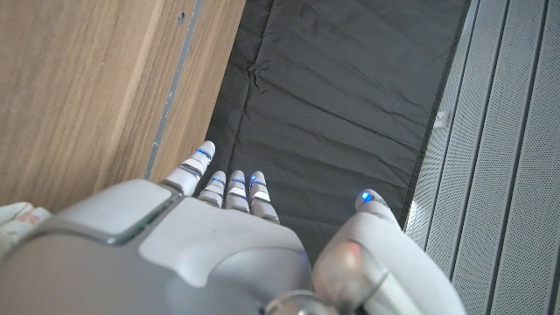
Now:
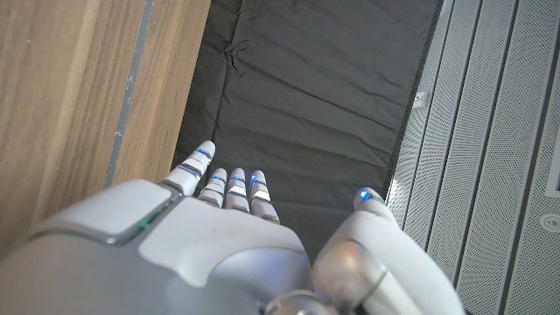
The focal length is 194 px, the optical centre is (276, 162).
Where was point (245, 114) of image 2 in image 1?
[264, 129]
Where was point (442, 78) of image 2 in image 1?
[464, 98]
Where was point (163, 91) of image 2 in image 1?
[193, 106]
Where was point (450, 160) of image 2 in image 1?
[476, 180]
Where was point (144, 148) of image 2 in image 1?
[174, 158]
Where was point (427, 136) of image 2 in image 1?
[449, 157]
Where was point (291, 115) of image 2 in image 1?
[309, 132]
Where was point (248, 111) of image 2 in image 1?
[268, 127]
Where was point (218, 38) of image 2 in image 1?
[242, 59]
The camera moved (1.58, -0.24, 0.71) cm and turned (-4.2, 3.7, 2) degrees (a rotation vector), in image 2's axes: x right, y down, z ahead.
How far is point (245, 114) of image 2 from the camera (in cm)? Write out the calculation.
In image 1: (264, 129)
Lens distortion: small
With the camera's turn undone = (264, 129) rotated by (4.2, -3.7, -2) degrees = (250, 115)
Parallax in x = 250 − 245 = 5 px, too small to triangulate
Depth ≈ 62.7 cm
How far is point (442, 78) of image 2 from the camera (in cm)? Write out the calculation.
In image 1: (464, 98)
Lens distortion: small, but non-square pixels can throw off triangulation
Depth ≈ 146.2 cm
